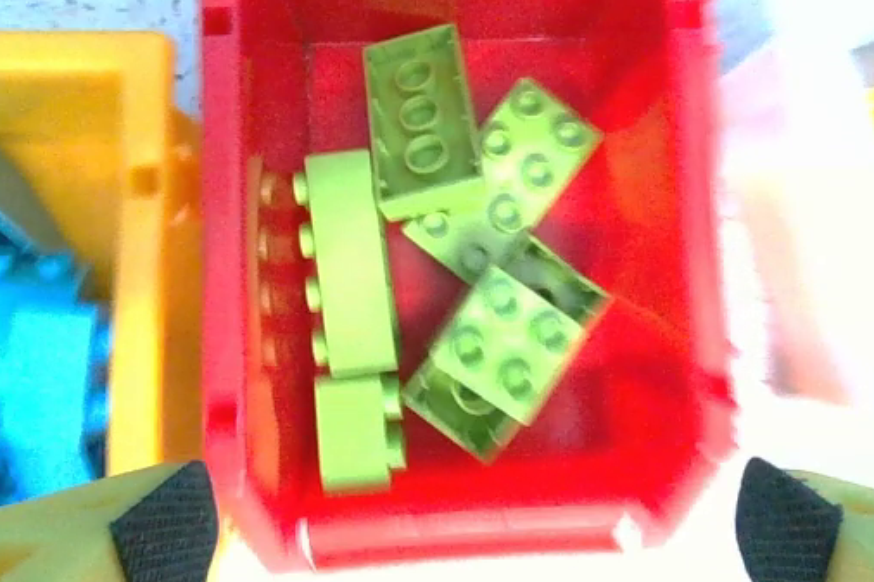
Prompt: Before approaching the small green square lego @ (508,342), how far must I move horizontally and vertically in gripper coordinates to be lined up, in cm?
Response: 0.8 to the right; 3.4 down

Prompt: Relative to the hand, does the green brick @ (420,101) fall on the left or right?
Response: left

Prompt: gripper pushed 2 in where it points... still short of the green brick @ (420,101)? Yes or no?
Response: Yes

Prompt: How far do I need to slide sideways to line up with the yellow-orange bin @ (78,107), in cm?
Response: 10.7 to the left

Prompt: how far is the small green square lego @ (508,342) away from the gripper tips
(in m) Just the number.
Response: 0.095

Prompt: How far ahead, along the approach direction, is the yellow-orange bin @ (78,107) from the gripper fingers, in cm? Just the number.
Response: 10.7

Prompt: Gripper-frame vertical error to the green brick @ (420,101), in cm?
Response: 2.0 up

